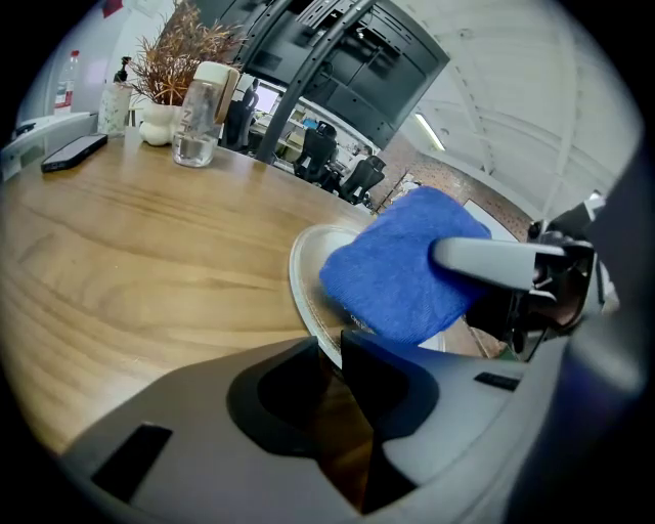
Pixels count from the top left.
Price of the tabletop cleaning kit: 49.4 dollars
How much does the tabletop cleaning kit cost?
49.4 dollars

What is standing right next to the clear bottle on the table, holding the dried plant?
A small white vase

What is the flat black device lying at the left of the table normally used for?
Making calls and using apps

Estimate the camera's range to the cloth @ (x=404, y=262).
11.1 cm.

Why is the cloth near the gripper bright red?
It isn't red; it's blue.

